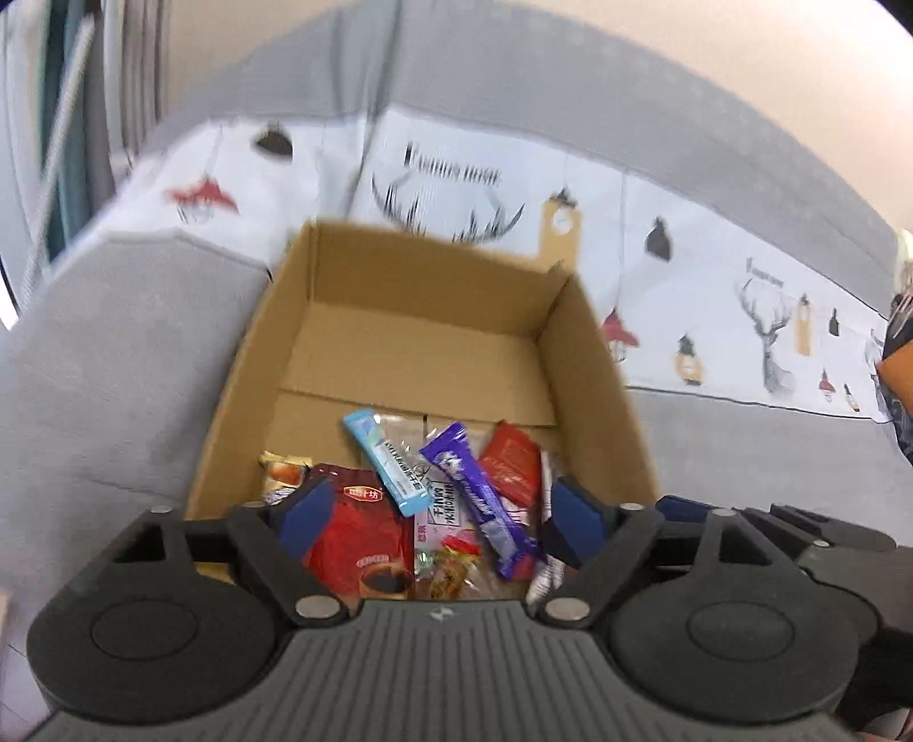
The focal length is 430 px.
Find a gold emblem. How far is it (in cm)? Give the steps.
Pixel: (511, 471)
Edges: (485, 446), (541, 482)
Apparent span = sqrt((541 - 485)**2 + (482 - 446)**2) = 67 px
Actual span ~ 5.8 cm
Distance = focal length * actual span / apparent span = 430 * 5.8 / 67 = 37.2 cm
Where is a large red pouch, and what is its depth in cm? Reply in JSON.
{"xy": [357, 534], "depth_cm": 26.9}
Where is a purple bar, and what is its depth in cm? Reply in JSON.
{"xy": [480, 503], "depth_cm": 29.8}
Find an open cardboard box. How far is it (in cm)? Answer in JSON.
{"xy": [594, 366], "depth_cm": 36.7}
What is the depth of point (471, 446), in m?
0.37
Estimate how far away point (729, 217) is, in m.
0.58
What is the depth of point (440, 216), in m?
0.49
